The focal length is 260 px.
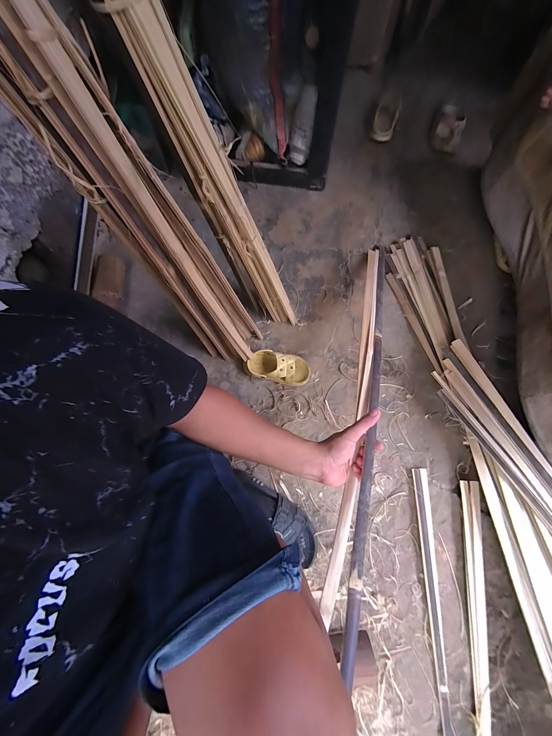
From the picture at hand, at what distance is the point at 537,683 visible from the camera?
1.874ft

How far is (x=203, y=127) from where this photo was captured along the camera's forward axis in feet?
1.158

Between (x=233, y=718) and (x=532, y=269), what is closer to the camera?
(x=233, y=718)

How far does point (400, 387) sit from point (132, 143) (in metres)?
0.728

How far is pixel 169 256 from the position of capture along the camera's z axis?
0.400 meters

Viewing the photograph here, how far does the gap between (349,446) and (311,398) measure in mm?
300

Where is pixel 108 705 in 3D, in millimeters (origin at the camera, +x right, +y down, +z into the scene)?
(-174, 351, 271)

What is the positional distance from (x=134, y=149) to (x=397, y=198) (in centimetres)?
94.2

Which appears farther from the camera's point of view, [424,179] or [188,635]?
[424,179]

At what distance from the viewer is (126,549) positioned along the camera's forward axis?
0.280m

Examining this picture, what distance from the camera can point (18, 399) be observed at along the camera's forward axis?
0.142 m

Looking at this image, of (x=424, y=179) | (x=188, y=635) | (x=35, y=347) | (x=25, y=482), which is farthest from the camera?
(x=424, y=179)

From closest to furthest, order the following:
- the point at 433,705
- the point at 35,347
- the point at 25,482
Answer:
the point at 35,347 < the point at 25,482 < the point at 433,705

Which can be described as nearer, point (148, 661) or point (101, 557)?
point (148, 661)

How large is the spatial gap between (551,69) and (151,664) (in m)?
1.370

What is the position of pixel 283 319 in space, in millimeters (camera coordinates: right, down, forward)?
(22, -143, 763)

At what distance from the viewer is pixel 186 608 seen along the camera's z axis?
22.4cm

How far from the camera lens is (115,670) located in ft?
0.958

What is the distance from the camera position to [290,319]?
2.476 feet

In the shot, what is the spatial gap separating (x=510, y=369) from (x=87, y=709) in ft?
3.398

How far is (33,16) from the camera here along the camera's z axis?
20.0 cm

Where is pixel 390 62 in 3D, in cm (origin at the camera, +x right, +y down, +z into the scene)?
(44.0, -117.5, 100.6)

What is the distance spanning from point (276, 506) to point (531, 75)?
1350 mm
